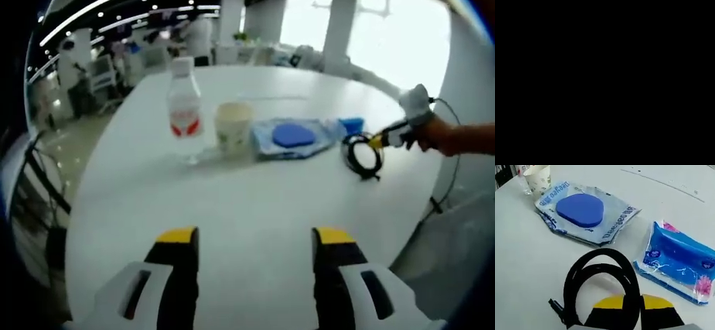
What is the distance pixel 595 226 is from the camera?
0.222 meters

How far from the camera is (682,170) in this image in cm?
40.5

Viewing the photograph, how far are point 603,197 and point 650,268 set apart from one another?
6.80 inches

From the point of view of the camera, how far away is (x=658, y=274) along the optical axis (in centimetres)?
16.5

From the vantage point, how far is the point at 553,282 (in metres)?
0.173

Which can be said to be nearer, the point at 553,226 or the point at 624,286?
the point at 624,286

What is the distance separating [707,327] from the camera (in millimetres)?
113

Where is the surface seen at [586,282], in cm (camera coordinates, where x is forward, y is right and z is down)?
(17.2, -2.6, 4.7)

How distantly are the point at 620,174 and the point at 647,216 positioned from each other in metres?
0.199

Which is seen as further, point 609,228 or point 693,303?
point 609,228

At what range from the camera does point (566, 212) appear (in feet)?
0.773

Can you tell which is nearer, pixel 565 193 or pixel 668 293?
pixel 668 293

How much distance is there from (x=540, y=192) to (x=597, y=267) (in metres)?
0.245

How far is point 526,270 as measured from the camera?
18.4 centimetres

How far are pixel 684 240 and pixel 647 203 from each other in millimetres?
143

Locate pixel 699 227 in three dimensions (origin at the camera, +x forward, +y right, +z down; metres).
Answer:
(0.218, 0.196, -0.042)

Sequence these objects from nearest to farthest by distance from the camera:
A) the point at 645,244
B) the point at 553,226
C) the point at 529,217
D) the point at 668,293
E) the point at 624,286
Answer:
the point at 624,286, the point at 668,293, the point at 645,244, the point at 553,226, the point at 529,217

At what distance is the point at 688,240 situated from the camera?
0.494 ft

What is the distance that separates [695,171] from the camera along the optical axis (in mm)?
409

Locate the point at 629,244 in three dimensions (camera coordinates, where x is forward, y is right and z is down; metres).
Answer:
(0.203, 0.039, -0.004)

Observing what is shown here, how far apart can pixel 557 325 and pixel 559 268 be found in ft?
0.274

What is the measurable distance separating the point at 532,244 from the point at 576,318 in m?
0.149

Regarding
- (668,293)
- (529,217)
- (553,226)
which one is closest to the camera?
(668,293)
